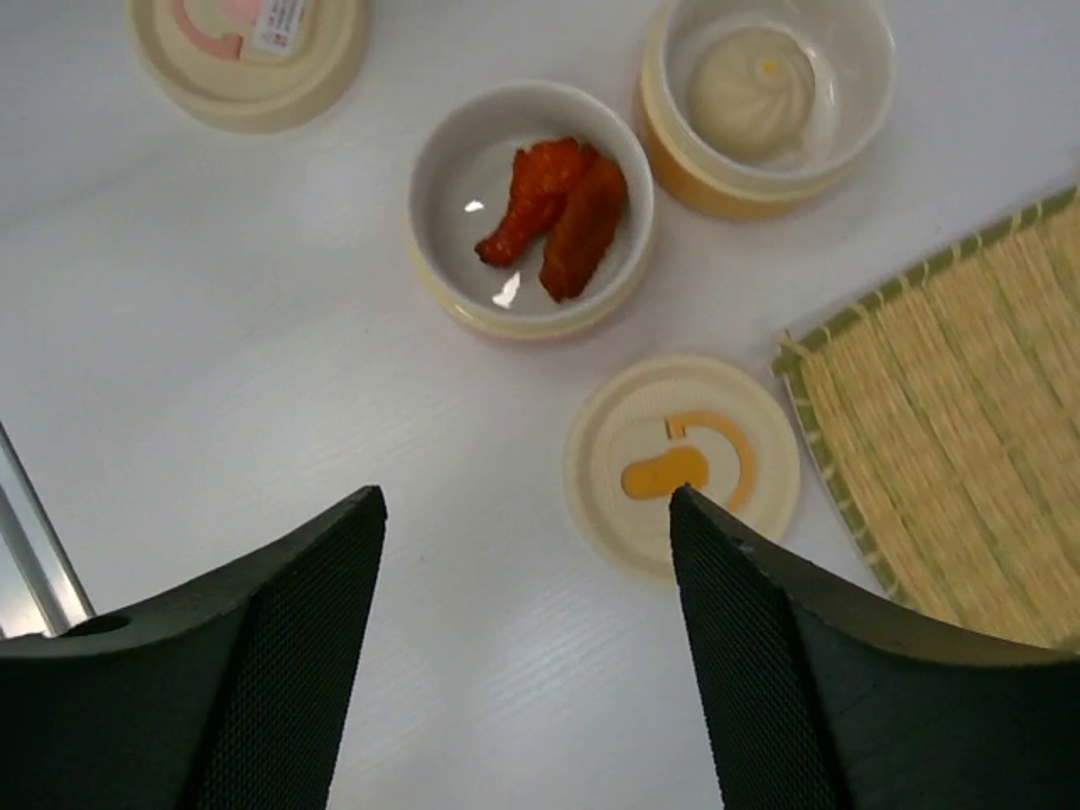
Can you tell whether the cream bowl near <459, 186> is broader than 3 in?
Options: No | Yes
Yes
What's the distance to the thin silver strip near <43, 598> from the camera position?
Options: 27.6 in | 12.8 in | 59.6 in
12.8 in
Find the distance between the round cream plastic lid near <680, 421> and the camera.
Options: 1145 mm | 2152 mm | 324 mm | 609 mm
324 mm
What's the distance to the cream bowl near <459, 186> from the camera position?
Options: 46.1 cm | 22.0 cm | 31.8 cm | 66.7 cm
31.8 cm
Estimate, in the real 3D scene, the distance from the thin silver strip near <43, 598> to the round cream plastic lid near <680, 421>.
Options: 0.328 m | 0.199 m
0.328 m
